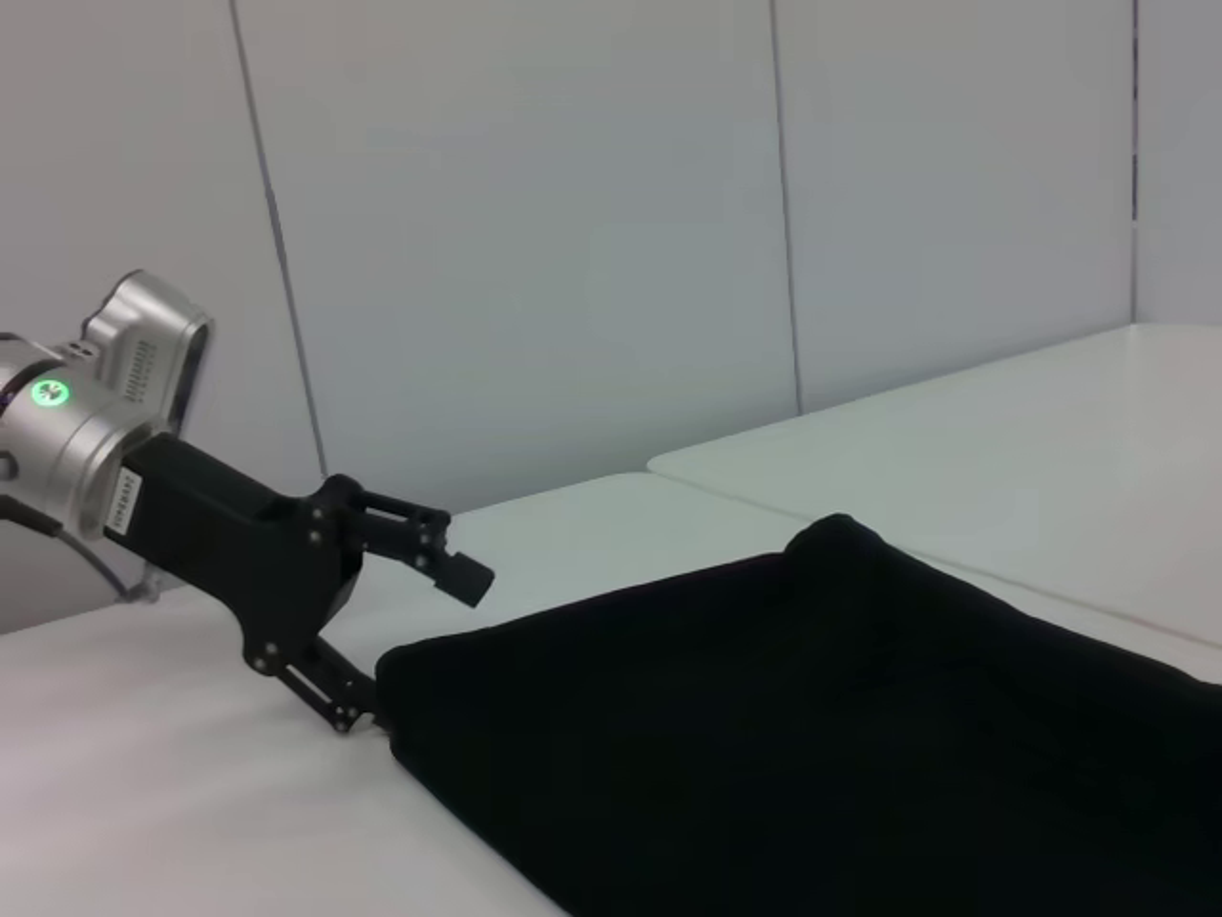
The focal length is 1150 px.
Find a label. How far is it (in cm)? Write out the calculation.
Location: (125, 497)
Edge pixels: (116, 531), (132, 472)
Apparent size = sqrt((132 - 116)^2 + (531 - 472)^2) = 61 px
Real size ≈ 2.6 cm
Depth = focal length * real size / apparent size = 1150 * 2.6 / 61 = 49.0 cm
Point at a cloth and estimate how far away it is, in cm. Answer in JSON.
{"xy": [821, 726], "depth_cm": 44.0}
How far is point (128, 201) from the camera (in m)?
0.732
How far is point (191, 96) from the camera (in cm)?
73.8
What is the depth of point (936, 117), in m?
1.007
